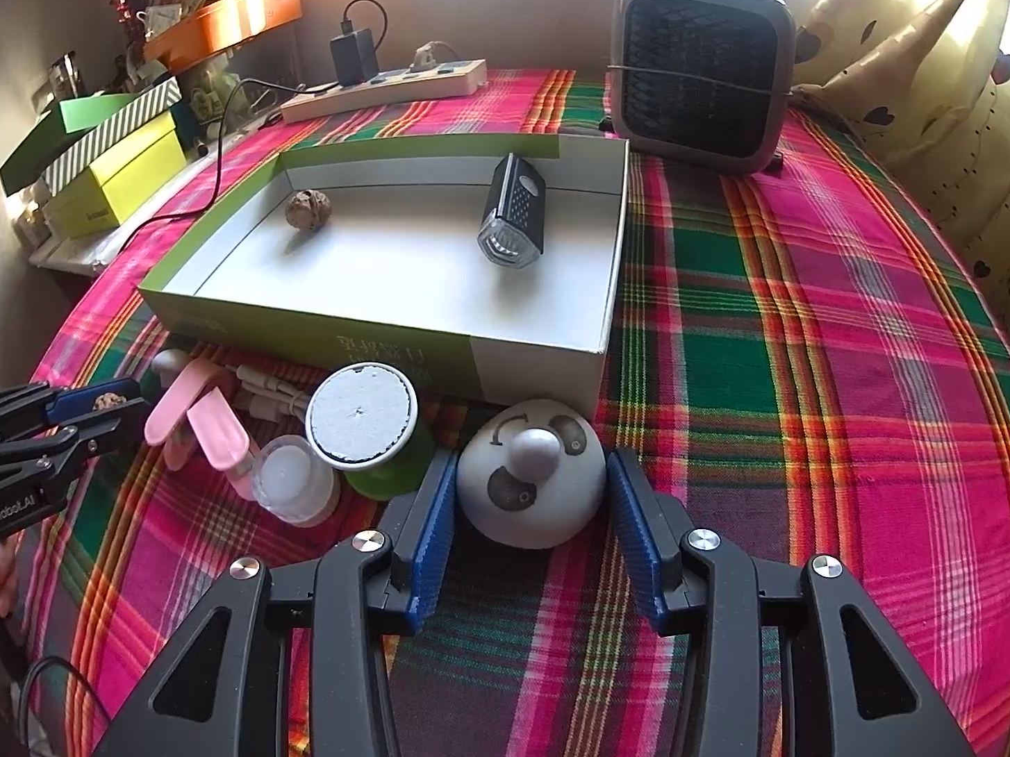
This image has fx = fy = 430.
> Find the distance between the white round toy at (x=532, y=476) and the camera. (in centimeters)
10.4 centimeters
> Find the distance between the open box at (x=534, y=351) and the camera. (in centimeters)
11.9 centimeters
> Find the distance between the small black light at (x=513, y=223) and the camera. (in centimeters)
17.1 centimeters
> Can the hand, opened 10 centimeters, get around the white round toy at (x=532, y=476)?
yes
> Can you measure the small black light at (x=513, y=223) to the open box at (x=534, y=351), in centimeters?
7.4 centimeters
